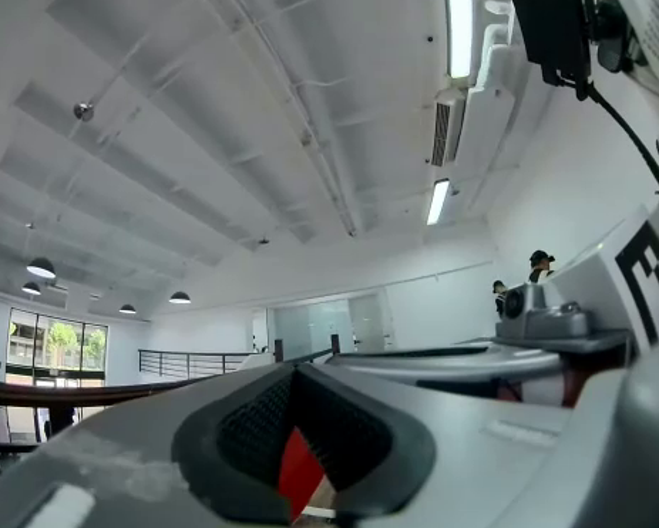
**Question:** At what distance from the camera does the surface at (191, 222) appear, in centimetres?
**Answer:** about 378.7 centimetres

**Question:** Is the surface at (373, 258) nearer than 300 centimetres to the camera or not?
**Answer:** no

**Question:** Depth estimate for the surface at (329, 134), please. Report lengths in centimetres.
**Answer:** about 226.7 centimetres

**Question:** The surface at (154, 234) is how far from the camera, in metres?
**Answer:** about 3.741 metres

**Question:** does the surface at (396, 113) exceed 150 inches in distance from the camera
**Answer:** no

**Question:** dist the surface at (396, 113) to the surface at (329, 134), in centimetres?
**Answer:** about 82.4 centimetres

